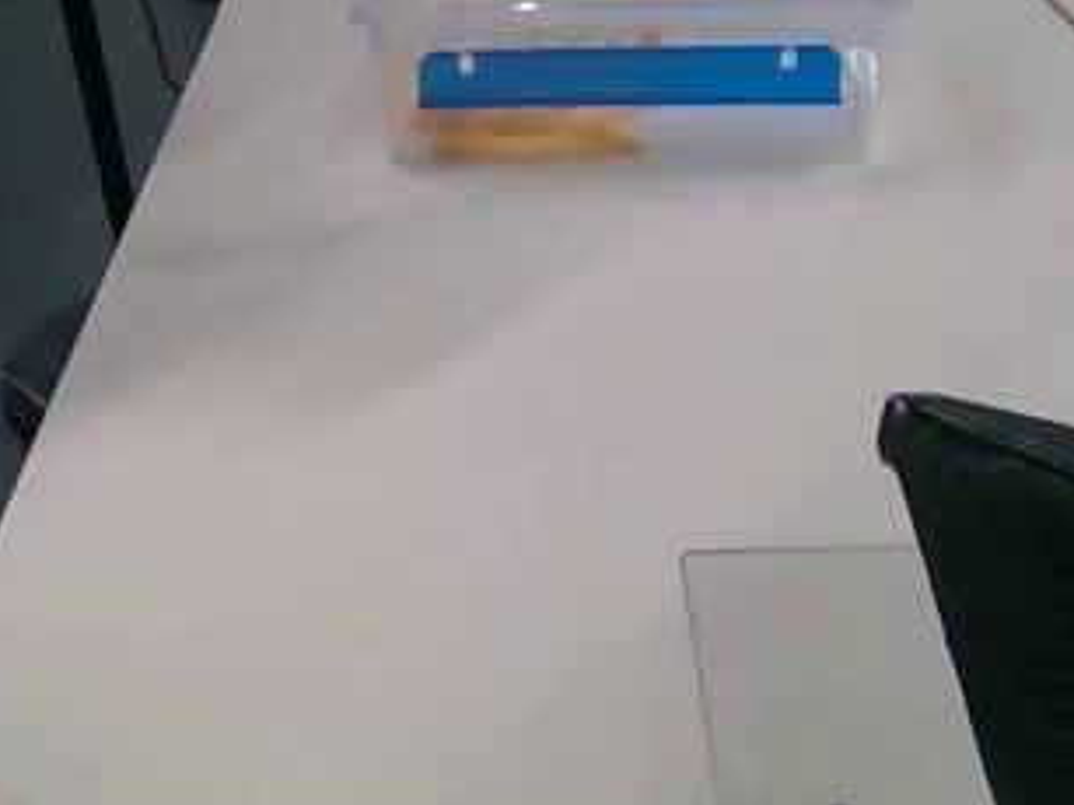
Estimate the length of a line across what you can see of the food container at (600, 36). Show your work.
Physical span: about 17.8 cm
Opposite edges: (373, 46), (898, 24)
Apparent span = sqrt((898 - 373)^2 + (46 - 24)^2) = 525 px
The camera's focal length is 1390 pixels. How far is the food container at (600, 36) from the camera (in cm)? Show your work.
Distance from the camera = focal length * physical span / apparent span = 1390 * 17.8 / 525 = 47.1 cm
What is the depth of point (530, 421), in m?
0.389
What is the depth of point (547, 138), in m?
0.506
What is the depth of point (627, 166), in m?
0.510
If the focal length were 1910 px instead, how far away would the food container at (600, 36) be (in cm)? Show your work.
Distance from the camera = focal length * physical span / apparent span = 1910 * 17.8 / 525 = 64.8 cm
